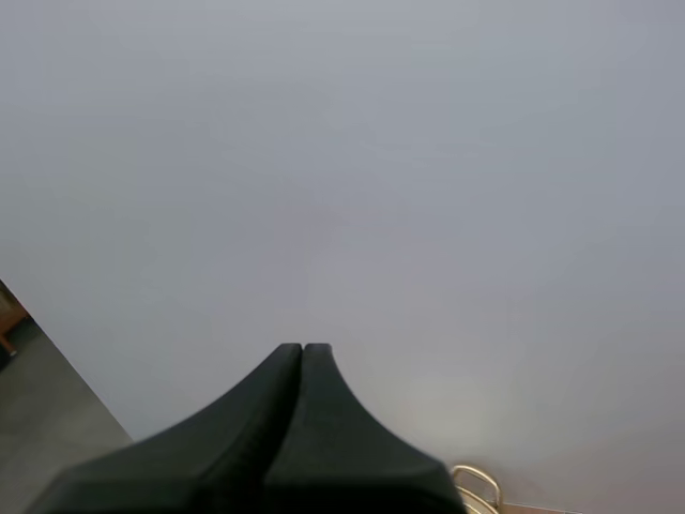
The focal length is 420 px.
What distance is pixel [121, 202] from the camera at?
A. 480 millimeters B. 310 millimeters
B.
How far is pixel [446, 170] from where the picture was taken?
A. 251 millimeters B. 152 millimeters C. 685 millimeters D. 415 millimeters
A.
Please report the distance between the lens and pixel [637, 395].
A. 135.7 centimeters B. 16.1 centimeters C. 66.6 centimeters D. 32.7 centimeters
D.
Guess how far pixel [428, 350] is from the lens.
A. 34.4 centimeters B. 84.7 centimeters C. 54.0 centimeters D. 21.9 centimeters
A.
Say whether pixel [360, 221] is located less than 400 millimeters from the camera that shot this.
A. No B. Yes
B.
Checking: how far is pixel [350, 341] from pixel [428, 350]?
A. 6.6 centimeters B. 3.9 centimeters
A.
